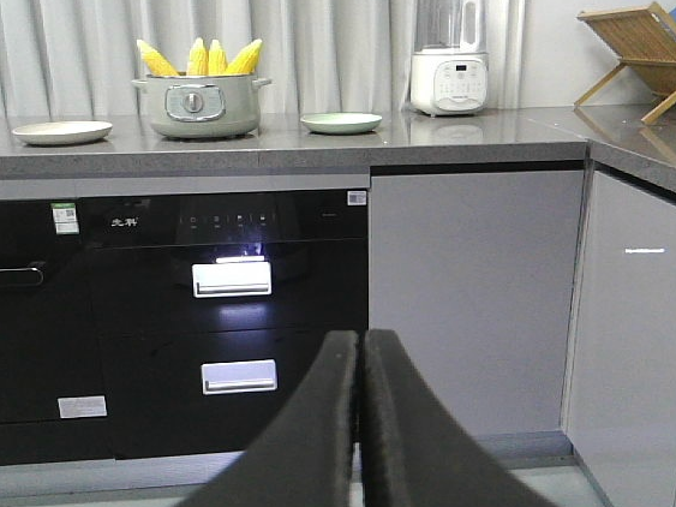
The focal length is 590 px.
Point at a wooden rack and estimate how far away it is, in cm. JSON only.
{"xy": [658, 59], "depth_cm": 151.2}
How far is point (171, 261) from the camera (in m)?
1.24
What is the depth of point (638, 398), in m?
1.09
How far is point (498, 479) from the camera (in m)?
0.07
